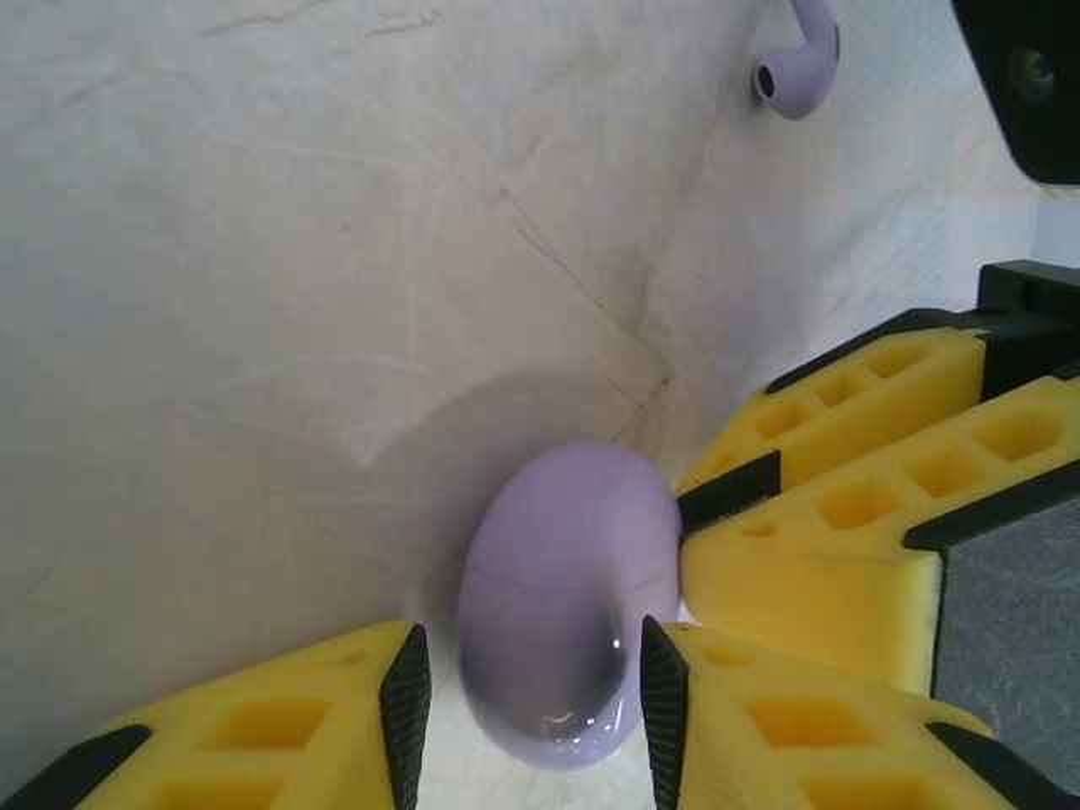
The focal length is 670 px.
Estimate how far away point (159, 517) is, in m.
0.068
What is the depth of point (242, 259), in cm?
6.9
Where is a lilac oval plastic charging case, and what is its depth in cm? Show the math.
Position in the image: (576, 547)
Edge pixels: (513, 755), (619, 447)
Span in pixels = sqrt((619 - 513)**2 + (755 - 447)**2) = 326 px
Actual span ~ 4.8 cm
Distance from the camera = focal length * actual span / span in pixels = 670 * 4.8 / 326 = 9.9 cm
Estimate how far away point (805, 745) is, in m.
0.066
